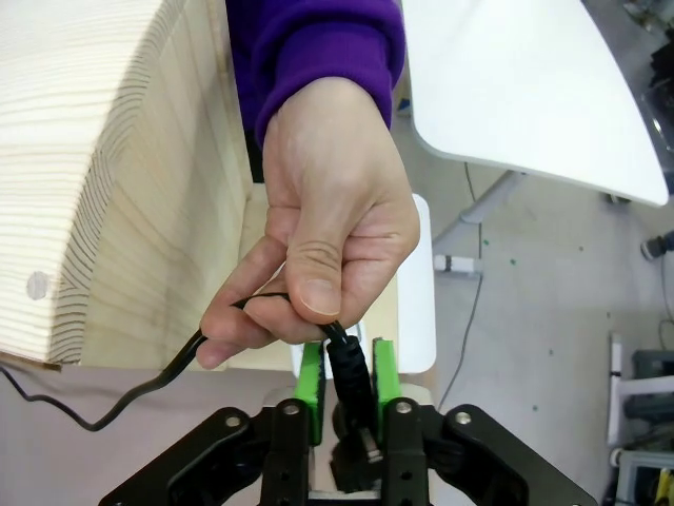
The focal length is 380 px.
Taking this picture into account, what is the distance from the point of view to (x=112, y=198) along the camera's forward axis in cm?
10.9

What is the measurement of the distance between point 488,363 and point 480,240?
49.3cm

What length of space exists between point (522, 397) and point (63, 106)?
1.568m

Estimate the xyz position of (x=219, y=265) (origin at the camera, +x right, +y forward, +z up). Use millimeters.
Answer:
(-99, 309, -3)

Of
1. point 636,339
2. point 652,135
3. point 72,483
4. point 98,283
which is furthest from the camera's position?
point 652,135

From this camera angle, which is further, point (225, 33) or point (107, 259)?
point (225, 33)

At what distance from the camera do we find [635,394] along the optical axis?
4.263ft

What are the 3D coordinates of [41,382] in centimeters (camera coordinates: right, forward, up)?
(-37.2, 36.0, -15.1)

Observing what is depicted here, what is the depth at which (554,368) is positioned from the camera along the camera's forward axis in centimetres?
135.3

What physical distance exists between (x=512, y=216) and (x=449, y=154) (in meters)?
1.163

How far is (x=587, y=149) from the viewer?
58.4 cm

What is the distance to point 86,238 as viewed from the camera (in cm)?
9.5

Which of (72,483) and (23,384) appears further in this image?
(23,384)

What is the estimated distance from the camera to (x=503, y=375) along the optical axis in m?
1.324

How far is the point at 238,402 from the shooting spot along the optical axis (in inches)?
15.33

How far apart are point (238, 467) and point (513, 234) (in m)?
1.630

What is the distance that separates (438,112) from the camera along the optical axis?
1.844 feet
